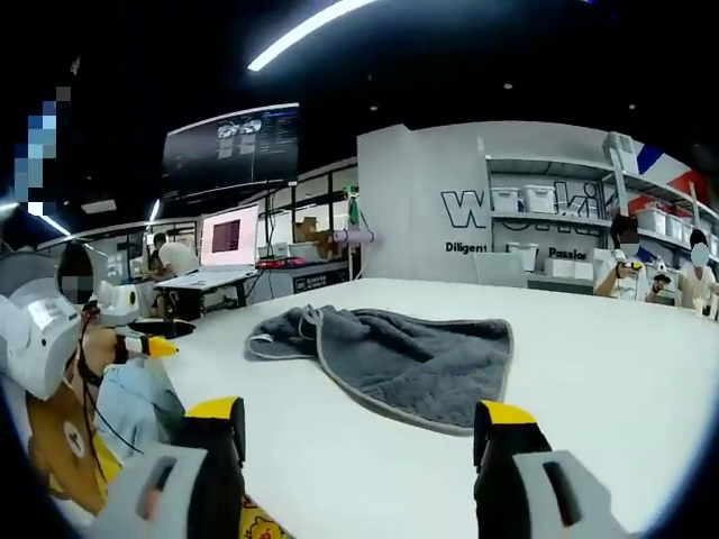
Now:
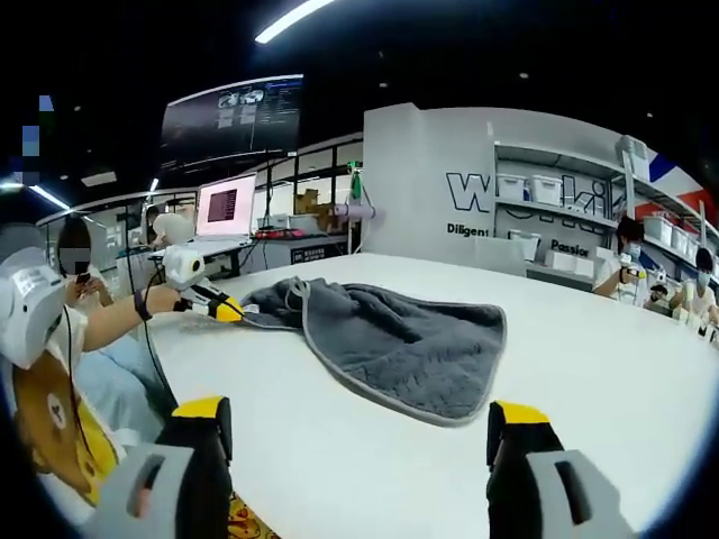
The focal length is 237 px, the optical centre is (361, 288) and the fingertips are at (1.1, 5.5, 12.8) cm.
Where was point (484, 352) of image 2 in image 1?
[494, 364]
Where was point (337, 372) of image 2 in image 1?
[356, 394]
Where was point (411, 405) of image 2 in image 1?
[431, 420]
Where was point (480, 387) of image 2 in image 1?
[493, 397]
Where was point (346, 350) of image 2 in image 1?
[362, 373]
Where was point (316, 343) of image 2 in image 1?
[332, 368]
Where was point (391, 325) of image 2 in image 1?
[403, 346]
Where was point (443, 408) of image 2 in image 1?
[461, 419]
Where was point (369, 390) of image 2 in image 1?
[388, 408]
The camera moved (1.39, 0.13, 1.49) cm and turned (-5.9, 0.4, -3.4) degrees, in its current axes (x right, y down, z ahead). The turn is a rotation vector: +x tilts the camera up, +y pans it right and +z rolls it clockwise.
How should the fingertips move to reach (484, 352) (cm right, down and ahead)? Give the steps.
Same point in image 1: (494, 364)
Lens distortion: too large to triangulate
Depth ≈ 31.9 cm
Right of the camera ≈ 18.9 cm
Down from the camera ≈ 9.8 cm
Offset = (right, down, depth) - fingertips = (18.9, 9.8, 31.9) - (1.1, 5.5, 12.8) = (17.8, 4.3, 19.1) cm
Would closing now pinch that exact spot? no
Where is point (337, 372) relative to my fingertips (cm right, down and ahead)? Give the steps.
Same point in image 1: (356, 394)
Lens distortion: small
With the camera's turn undone = (356, 394) rotated by (5.9, -0.4, 3.4) degrees = (349, 365)
Parallax in x = 349 - 337 = 12 px
Pixels from centre = 349 - 361 = -12 px
Depth = (focal length · move right - pixels from centre · move ahead) / parallax = (237 · 1.39 - (-12) · 1.49) / 12 = (329.43 - (-17.88)) / 12 = 347.31 / 12 = 28.9 cm
Right of the camera ≈ -3.0 cm
Down from the camera ≈ 10.7 cm
Offset = (right, down, depth) - fingertips = (-3.0, 10.7, 28.9) - (1.1, 5.5, 12.8) = (-4.1, 5.2, 16.1) cm
Would closing now pinch that exact spot? no
